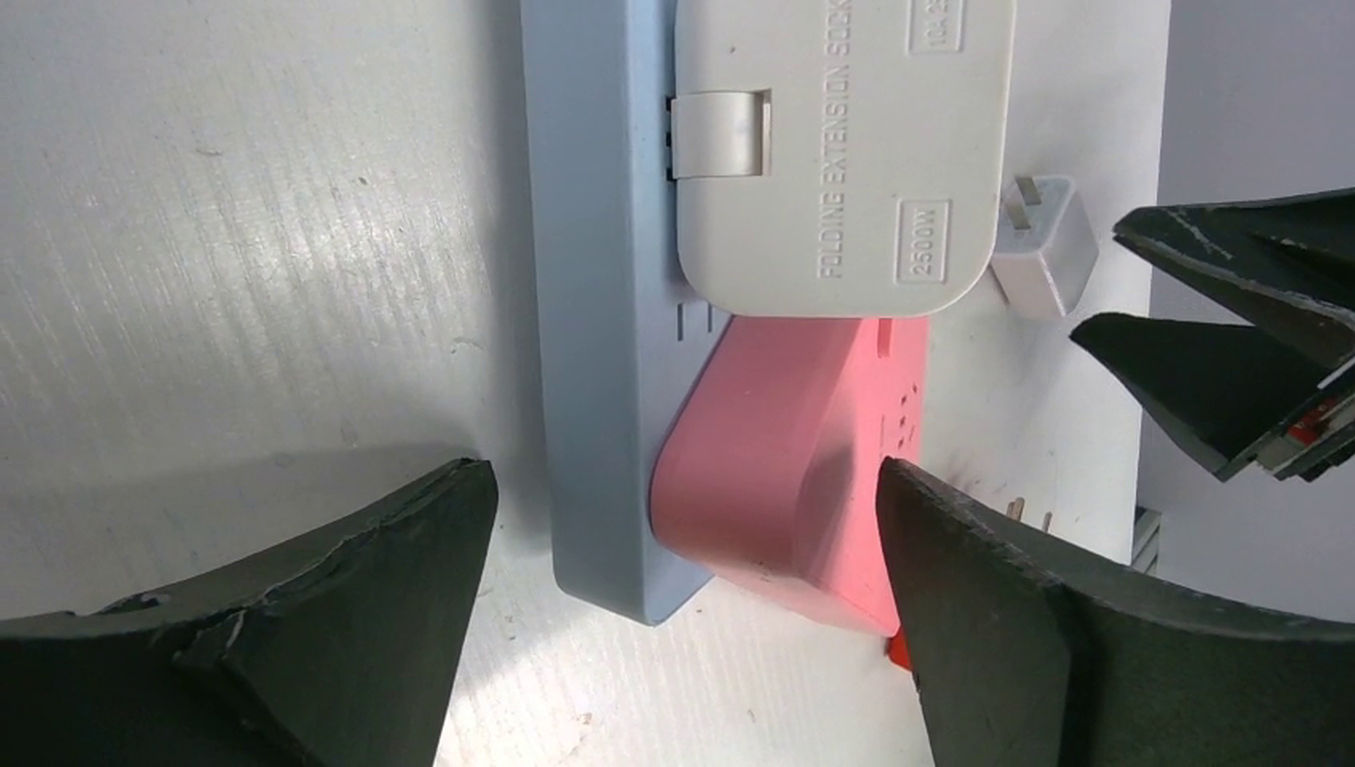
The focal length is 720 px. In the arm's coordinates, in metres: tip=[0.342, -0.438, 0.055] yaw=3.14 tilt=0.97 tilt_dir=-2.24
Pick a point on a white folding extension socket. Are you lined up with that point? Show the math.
White folding extension socket: pixel (839, 144)
Spot straight below the gripper: (676, 481)
Offset right in the picture: about 0.000 m
Offset up in the picture: about 0.062 m
Picture right, in the arm's axes = (cos(yaw), sin(yaw)) = (cos(3.14), sin(3.14)) = (-1.000, 0.002)
Picture up, in the arm's axes = (-sin(yaw), cos(yaw)) = (-0.002, -1.000)
Move = offset right * picture right + offset up * picture up = 0.000 * (-1.000, 0.002) + 0.062 * (-0.002, -1.000) = (0.000, -0.062) m
Goal = tip + move = (0.342, -0.438) + (0.000, -0.062) = (0.342, -0.500) m
Distance to move = sqrt(0.000^2 + (-0.062)^2) = 0.062 m
Lined up (within 0.02 m)? 0.062 >= 0.02, so no
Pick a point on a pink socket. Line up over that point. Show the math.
Pink socket: pixel (783, 464)
Spot straight below the gripper: (676, 481)
Offset right in the picture: about -0.002 m
Offset up in the picture: about 0.010 m
Picture right, in the arm's axes = (cos(yaw), sin(yaw)) = (cos(3.14), sin(3.14)) = (-1.000, 0.002)
Picture up, in the arm's axes = (-sin(yaw), cos(yaw)) = (-0.002, -1.000)
Move = offset right * picture right + offset up * picture up = -0.002 * (-1.000, 0.002) + 0.010 * (-0.002, -1.000) = (0.002, -0.010) m
Goal = tip + move = (0.342, -0.438) + (0.002, -0.010) = (0.344, -0.448) m
Distance to move = sqrt(0.002^2 + (-0.010)^2) = 0.010 m
Lined up before moving (within 0.02 m)? 0.010 < 0.02, so yes
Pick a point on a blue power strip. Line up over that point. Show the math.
Blue power strip: pixel (592, 320)
Spot straight below the gripper: (676, 481)
Offset right in the picture: about -0.021 m
Offset up in the picture: about 0.034 m
Picture right, in the arm's axes = (cos(yaw), sin(yaw)) = (cos(3.14), sin(3.14)) = (-1.000, 0.002)
Picture up, in the arm's axes = (-sin(yaw), cos(yaw)) = (-0.002, -1.000)
Move = offset right * picture right + offset up * picture up = -0.021 * (-1.000, 0.002) + 0.034 * (-0.002, -1.000) = (0.021, -0.034) m
Goal = tip + move = (0.342, -0.438) + (0.021, -0.034) = (0.363, -0.472) m
Distance to move = sqrt(0.021^2 + (-0.034)^2) = 0.040 m
Lined up before moving (within 0.02 m)? 0.040 >= 0.02, so no
